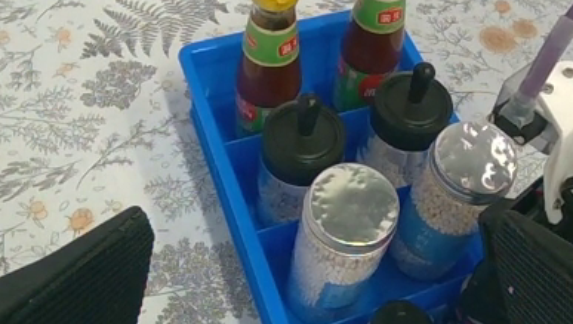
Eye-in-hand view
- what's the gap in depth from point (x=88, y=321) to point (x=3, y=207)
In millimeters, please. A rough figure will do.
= 428
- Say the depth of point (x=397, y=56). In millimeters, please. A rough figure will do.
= 526
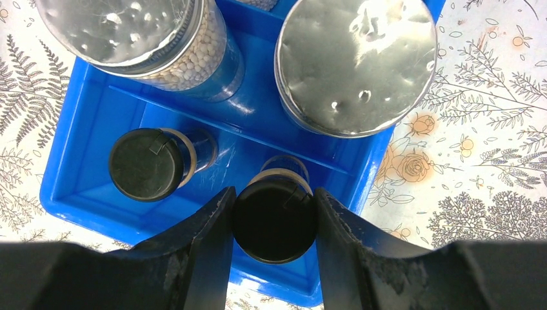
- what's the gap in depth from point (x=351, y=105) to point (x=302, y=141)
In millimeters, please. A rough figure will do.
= 152
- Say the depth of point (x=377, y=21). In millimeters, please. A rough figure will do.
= 94
